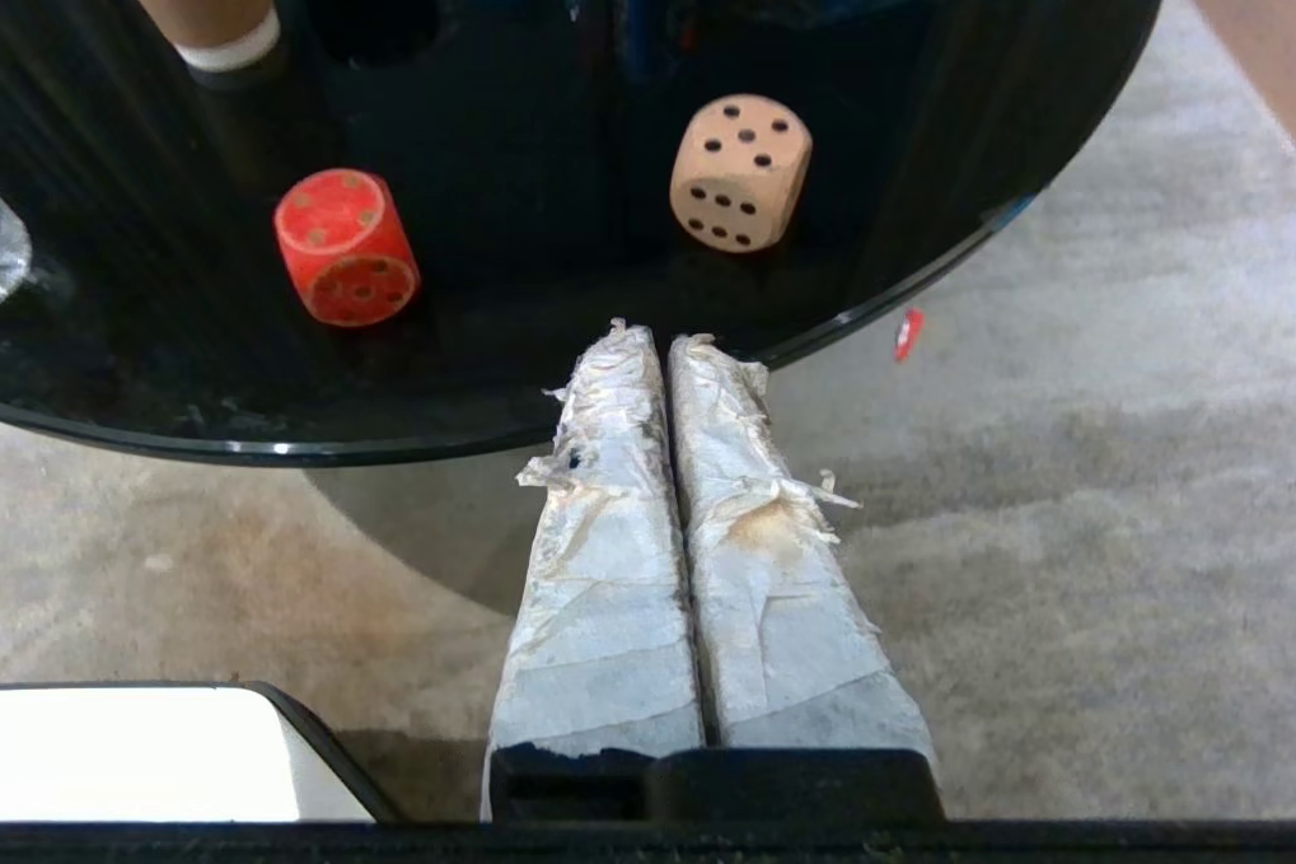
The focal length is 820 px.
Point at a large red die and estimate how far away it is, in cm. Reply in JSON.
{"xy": [341, 236], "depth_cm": 32.9}
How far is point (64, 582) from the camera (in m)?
0.780
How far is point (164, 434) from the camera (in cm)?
34.6
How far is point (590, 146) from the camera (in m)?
0.415
